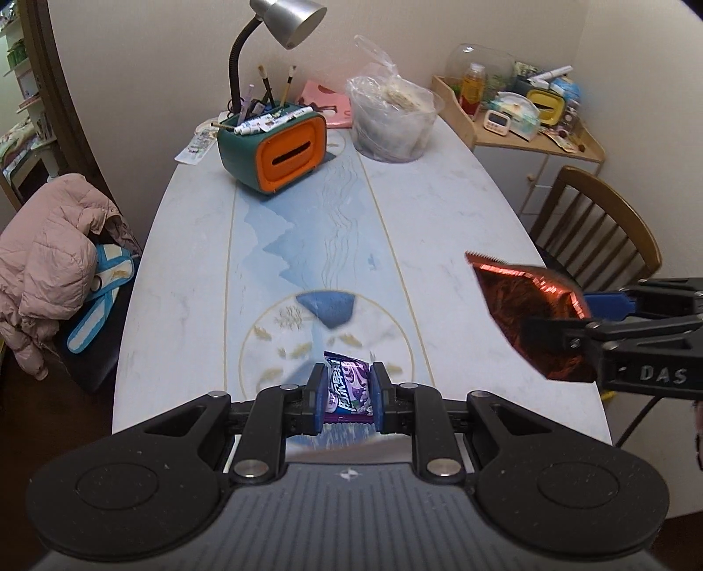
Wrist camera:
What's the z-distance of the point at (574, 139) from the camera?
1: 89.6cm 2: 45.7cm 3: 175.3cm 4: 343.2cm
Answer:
1
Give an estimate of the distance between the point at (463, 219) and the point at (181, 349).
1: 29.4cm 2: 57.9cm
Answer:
2
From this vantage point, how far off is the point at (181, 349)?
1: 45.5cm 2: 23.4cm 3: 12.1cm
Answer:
1
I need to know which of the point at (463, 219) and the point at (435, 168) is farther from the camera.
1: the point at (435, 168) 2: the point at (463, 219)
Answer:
1
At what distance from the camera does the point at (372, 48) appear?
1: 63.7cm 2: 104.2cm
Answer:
1
